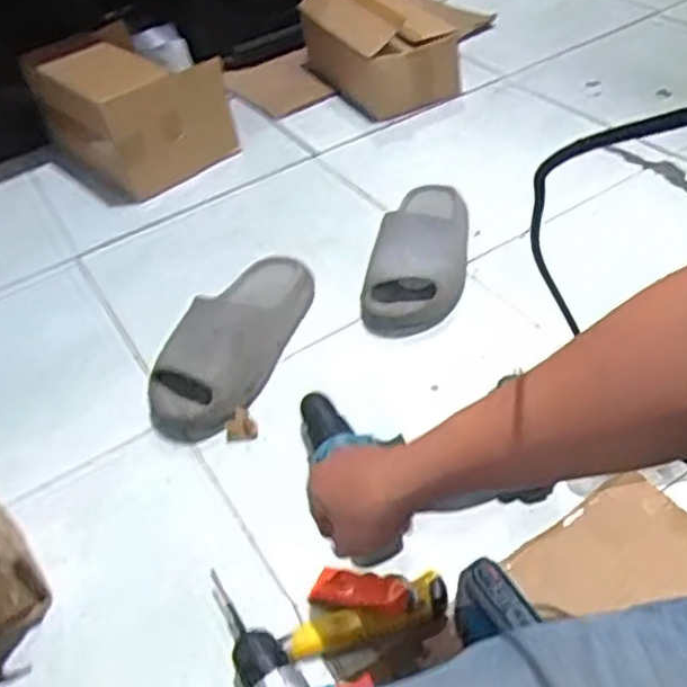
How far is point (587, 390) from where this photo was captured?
45.8 centimetres

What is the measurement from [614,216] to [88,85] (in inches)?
31.51

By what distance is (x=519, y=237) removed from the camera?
1.056m

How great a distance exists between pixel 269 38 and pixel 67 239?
0.623 m

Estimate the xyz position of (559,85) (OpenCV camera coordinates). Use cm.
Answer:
(40.5, -48.6, 141.7)

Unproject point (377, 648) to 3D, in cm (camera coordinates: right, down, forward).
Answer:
(2.9, 24.9, 65.5)

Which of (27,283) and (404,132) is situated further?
(404,132)

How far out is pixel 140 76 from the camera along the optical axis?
1.228 metres

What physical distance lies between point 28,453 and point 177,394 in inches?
6.78

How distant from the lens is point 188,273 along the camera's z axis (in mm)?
1111

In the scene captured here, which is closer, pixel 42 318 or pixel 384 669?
pixel 384 669

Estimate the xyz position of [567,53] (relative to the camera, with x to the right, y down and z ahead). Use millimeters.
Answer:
(447, -580, 1504)

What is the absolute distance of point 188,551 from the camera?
2.578ft

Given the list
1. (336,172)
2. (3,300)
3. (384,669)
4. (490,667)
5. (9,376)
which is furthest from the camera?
(336,172)

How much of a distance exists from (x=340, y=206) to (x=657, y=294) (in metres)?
0.819

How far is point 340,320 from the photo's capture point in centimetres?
114.2

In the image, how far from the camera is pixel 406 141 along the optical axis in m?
1.331

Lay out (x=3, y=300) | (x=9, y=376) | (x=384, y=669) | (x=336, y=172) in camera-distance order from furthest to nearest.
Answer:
(x=336, y=172)
(x=3, y=300)
(x=9, y=376)
(x=384, y=669)

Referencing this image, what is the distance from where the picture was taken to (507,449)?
1.594 feet

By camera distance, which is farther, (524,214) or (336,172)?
(336,172)

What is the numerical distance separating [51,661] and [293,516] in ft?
0.783

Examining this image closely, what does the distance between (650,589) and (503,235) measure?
54.3 cm

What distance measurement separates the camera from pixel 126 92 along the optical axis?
1.182 meters
